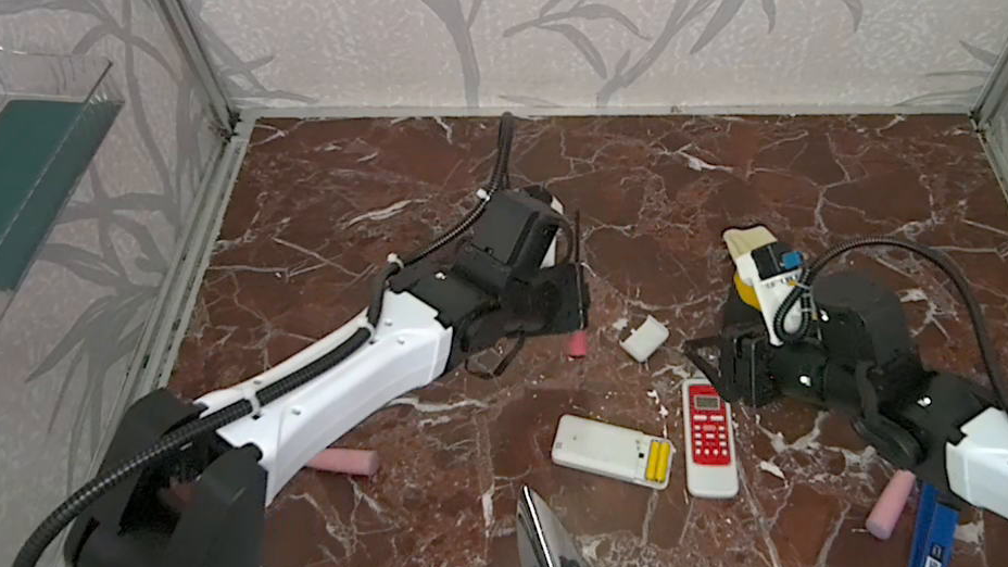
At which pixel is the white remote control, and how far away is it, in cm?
(644, 341), 100.2 cm
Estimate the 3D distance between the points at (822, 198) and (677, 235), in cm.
22.3
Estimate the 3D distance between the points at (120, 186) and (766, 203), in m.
0.87
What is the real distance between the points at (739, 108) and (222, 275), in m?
0.80
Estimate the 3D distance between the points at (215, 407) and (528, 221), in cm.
28.0
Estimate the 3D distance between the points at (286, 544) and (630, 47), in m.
0.80
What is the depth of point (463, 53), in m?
1.21
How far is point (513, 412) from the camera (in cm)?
94.3
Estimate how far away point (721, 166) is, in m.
1.19
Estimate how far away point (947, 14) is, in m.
1.16
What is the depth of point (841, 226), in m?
1.12
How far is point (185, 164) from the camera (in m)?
1.20
